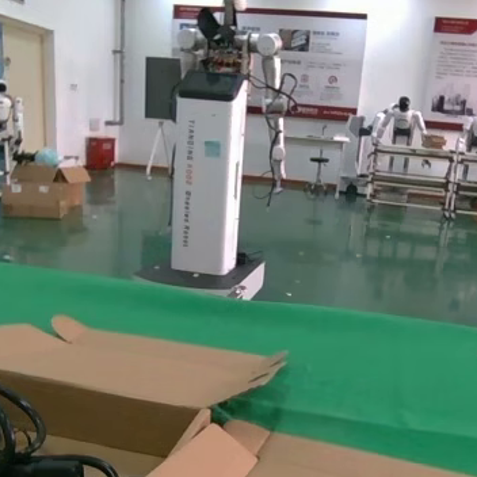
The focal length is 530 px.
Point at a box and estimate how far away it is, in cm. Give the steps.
Pixel: (42, 193)
Opposite edges: (4, 190), (83, 192)
Size in the image = sqrt((83 - 4)^2 + (192 - 190)^2) = 79 px
Actual size: about 72.4 cm
Depth = focal length * actual size / size in the image = 530 * 72.4 / 79 = 485.7 cm
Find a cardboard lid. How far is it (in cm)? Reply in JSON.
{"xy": [133, 366], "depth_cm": 56.9}
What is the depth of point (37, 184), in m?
4.832
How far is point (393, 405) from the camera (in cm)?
55.6
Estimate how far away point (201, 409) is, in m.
0.434
